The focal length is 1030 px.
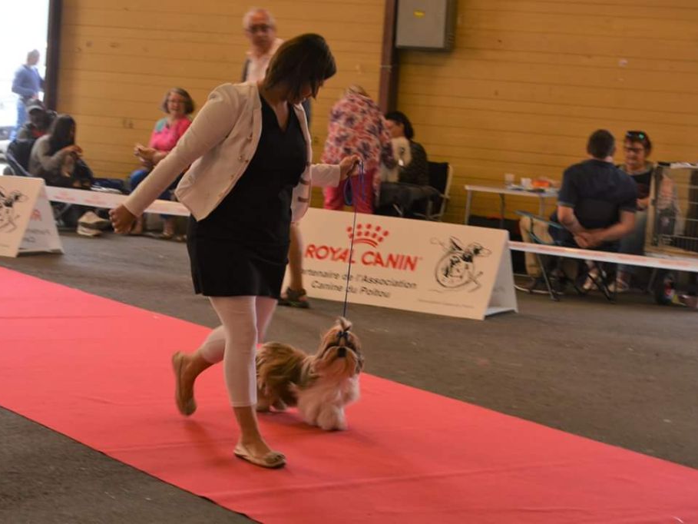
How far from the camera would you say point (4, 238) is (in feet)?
26.6

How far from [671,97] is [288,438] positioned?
7.70 metres

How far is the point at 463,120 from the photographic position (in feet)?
36.0

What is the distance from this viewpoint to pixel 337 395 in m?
3.83

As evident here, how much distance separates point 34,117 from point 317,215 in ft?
15.9

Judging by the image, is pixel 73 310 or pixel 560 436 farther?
pixel 73 310

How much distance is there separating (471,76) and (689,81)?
7.19 feet

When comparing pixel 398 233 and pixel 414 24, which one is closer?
pixel 398 233

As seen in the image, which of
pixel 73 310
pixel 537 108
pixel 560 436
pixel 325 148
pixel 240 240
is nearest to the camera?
pixel 240 240

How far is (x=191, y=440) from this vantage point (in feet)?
11.8

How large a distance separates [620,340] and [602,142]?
2126 mm

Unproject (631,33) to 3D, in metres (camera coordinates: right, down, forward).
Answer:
(2.83, -2.29, 10.31)

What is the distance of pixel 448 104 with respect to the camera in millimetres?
10970

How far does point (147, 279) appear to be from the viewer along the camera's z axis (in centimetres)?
756

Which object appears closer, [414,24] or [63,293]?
[63,293]

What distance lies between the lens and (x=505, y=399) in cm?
475

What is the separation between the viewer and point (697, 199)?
8.35m

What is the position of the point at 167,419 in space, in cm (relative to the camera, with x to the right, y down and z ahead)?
(-67, 59, 385)

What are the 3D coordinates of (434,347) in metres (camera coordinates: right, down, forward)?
(0.49, 0.49, 5.87)

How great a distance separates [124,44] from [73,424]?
9331 millimetres

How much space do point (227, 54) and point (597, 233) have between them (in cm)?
543

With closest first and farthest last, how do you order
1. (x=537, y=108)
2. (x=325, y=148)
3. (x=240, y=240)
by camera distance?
(x=240, y=240) < (x=325, y=148) < (x=537, y=108)

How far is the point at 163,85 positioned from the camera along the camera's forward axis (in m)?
12.1
